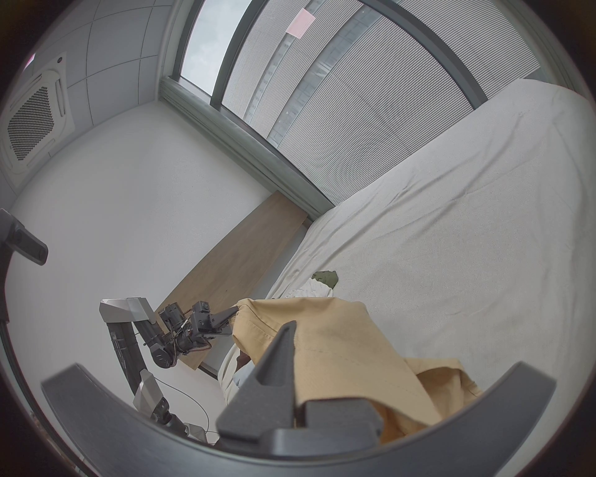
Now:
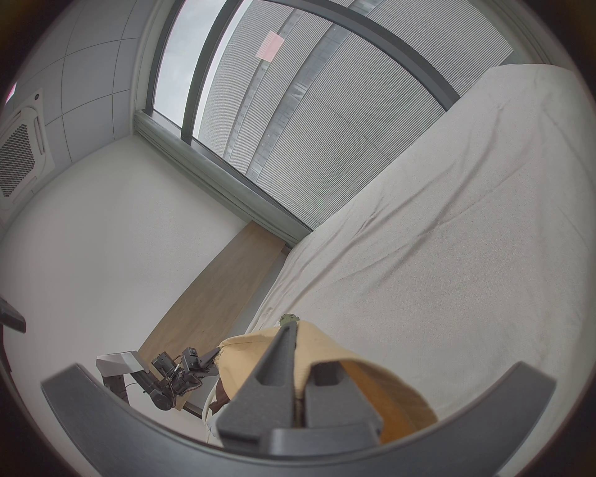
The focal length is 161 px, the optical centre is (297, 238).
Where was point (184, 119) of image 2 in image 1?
[215, 87]
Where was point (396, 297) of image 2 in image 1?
[434, 243]
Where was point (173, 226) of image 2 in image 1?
[201, 189]
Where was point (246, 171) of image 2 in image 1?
[276, 142]
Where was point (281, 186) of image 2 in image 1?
[310, 159]
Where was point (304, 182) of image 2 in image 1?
[334, 157]
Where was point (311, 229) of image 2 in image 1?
[334, 204]
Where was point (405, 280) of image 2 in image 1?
[441, 231]
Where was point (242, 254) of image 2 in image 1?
[268, 221]
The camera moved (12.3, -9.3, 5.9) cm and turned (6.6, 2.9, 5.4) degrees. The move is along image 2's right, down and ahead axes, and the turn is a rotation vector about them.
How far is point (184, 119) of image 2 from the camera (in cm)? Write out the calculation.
Match in image 1: (215, 87)
Lens distortion: too large to triangulate
Depth ≈ 112.4 cm
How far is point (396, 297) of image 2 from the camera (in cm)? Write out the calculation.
Match in image 1: (434, 243)
Lens distortion: too large to triangulate
Depth ≈ 26.7 cm
